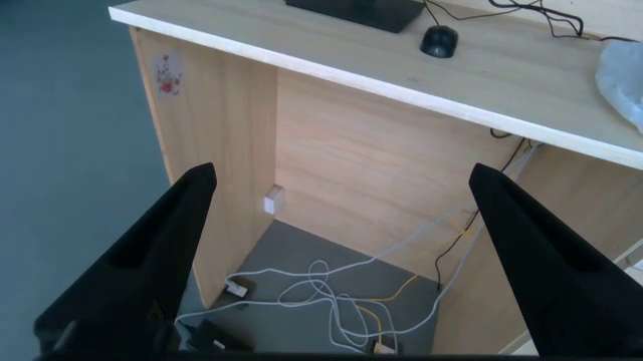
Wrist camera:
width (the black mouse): 5 cm
